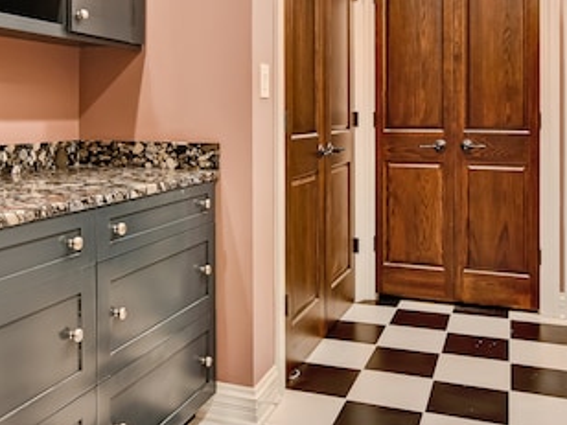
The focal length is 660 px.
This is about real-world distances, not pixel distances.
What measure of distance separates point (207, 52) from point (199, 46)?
0.04 metres

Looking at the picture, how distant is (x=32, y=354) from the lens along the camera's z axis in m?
1.55

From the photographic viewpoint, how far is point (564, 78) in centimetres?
357

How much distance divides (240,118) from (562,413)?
1618 mm

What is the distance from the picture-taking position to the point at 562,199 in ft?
12.0

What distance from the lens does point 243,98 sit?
2.35 meters

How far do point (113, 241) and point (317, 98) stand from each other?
61.9 inches

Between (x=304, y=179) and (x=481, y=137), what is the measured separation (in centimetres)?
131

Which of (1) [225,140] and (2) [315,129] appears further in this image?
(2) [315,129]

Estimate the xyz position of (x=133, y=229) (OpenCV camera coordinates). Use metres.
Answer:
(-0.44, 0.04, 1.92)

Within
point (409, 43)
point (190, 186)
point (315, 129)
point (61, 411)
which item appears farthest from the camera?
point (409, 43)

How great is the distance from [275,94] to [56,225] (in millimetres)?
1192

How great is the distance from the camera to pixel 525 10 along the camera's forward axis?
141 inches

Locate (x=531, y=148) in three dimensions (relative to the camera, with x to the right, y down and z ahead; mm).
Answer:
(1359, -362, 3691)

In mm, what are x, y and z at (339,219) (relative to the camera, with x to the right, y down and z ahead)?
(301, 32, 3635)

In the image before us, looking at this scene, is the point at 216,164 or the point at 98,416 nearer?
the point at 98,416

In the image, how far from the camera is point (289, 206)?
280 cm

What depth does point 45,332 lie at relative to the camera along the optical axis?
1.59 meters

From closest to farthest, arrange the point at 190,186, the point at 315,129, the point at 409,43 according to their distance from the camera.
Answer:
the point at 190,186 < the point at 315,129 < the point at 409,43

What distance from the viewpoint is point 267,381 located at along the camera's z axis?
257 centimetres

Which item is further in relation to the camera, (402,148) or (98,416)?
(402,148)

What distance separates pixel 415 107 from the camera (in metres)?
3.85

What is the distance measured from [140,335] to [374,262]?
7.49 ft
